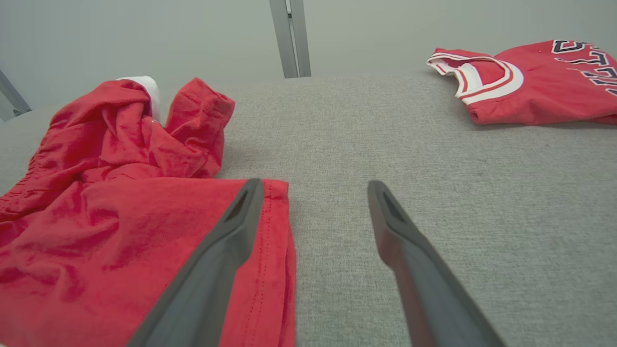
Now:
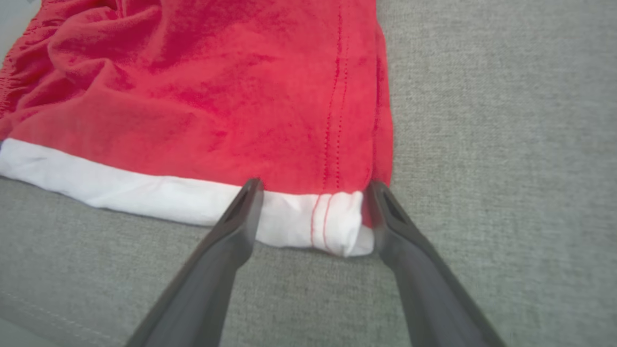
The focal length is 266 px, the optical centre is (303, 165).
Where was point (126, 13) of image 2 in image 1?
[88, 221]
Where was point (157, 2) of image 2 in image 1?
[116, 217]
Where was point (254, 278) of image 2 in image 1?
out of view
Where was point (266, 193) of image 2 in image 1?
out of view
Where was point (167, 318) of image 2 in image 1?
on the gripper
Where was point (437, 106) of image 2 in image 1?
[329, 326]
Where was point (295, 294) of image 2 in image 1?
out of view
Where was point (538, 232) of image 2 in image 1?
out of view
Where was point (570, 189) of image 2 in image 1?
out of view
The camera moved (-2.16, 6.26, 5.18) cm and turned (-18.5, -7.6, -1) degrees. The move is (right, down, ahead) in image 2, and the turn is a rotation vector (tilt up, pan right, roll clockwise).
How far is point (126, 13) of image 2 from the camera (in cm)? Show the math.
In image 1: (88, 221)
Lens distortion: small
Corrected for the turn = (88, 221) rotated by (18.5, 7.6, 1) degrees = (143, 130)
Parallax in y = 130 − 13 = 117 px
Pixels from centre = 130 − 165 = -35 px
Depth = (focal length × move down − pixels from centre × move ahead) / parallax = (266 × 6.26 − (-35) × 5.18) / 117 = (1665.16 − (-181.3)) / 117 = 1846.46 / 117 = 15.8 cm
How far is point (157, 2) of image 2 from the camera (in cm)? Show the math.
In image 1: (116, 217)
Lens distortion: small
Corrected for the turn = (116, 217) rotated by (18.5, 7.6, 1) degrees = (166, 127)
Parallax in y = 127 − 2 = 125 px
Pixels from centre = 127 − 165 = -38 px
Depth = (focal length × move down − pixels from centre × move ahead) / parallax = (266 × 6.26 − (-38) × 5.18) / 125 = (1665.16 − (-196.84)) / 125 = 1862 / 125 = 14.9 cm
